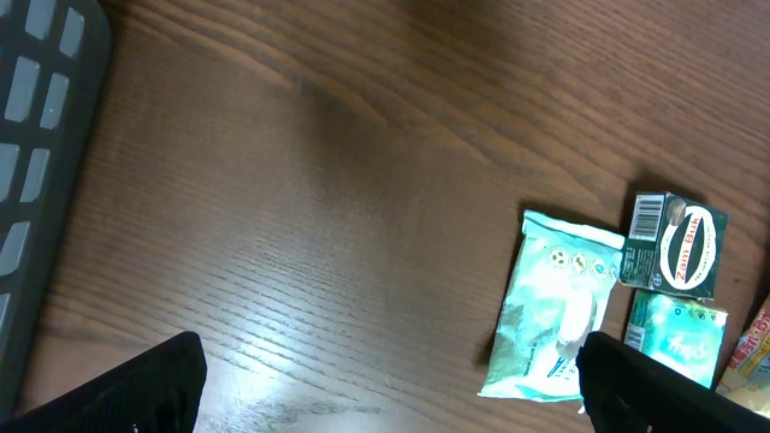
Compute the offset of the pale green packet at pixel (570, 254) from the fingertips (where they meet when closed) in the camera frame, x right, y down, z forward, in metres.
=> (0.116, -0.010, 0.150)
What is the position of the barcode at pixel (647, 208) in metres, measured from the camera along the axes x right, y down, z forward?
=> (0.174, -0.006, 0.260)
